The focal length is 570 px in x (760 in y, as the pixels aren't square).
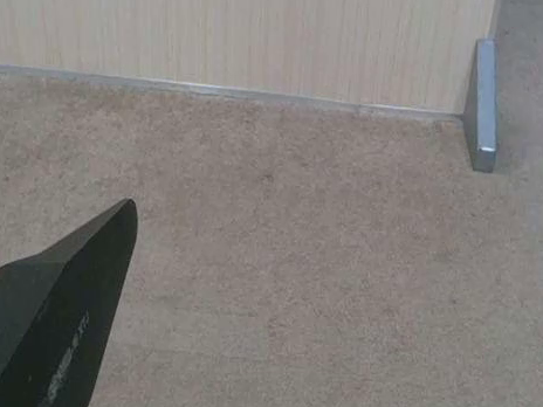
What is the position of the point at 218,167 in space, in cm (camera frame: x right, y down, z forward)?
(-7.3, -3.8, 82.0)

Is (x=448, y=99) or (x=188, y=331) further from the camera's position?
(x=448, y=99)

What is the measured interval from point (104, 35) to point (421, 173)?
54.0cm

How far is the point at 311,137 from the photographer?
89.5cm

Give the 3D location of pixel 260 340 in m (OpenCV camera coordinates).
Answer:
(-0.010, 0.107, 0.593)

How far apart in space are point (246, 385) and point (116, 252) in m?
0.450

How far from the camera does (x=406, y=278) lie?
67.4 cm

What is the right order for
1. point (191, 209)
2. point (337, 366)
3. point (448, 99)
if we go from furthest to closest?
point (448, 99) → point (191, 209) → point (337, 366)

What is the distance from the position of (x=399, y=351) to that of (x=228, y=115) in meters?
0.450

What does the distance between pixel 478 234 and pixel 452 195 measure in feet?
0.240

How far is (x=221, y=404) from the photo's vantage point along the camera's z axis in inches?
21.15

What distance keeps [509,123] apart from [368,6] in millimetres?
302

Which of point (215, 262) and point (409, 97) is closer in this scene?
point (215, 262)

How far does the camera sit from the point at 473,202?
0.797 metres

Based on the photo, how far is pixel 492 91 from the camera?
2.891 ft

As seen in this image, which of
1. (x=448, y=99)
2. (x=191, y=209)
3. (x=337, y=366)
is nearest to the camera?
(x=337, y=366)

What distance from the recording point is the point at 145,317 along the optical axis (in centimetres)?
61.0

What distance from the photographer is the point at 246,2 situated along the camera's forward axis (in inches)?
36.36

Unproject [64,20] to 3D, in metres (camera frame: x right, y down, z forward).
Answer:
(-0.333, -0.223, 0.955)

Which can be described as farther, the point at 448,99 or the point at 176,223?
the point at 448,99

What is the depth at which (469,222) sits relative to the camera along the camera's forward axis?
2.493 ft

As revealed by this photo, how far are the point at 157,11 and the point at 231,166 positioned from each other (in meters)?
0.259

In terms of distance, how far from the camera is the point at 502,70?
113.6 cm
